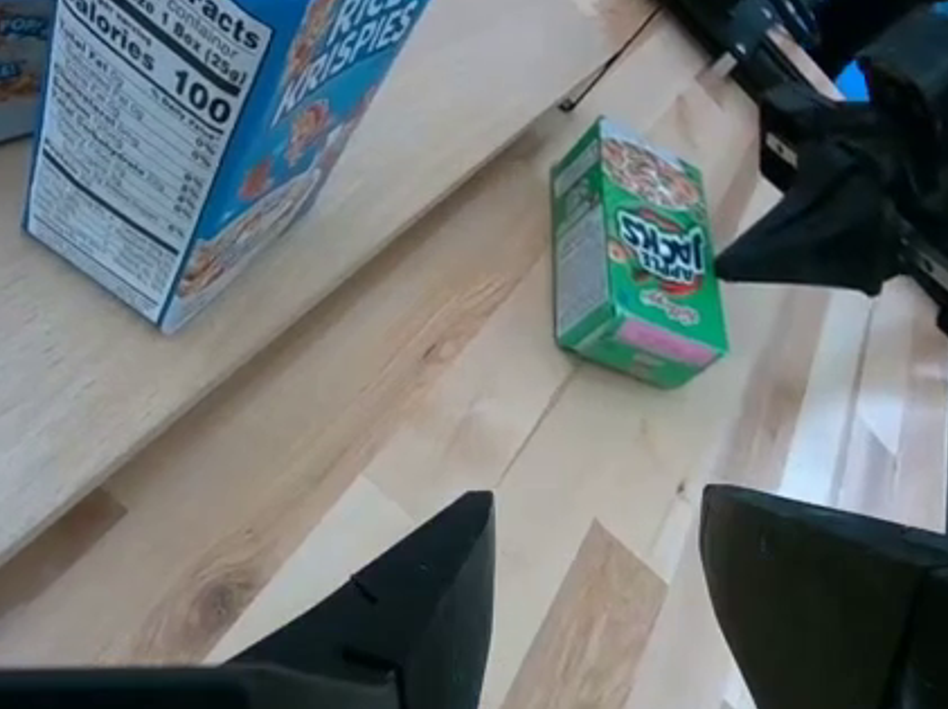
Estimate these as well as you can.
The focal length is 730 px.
The depth at the green cereal box at (636, 291) is 32.3 centimeters.
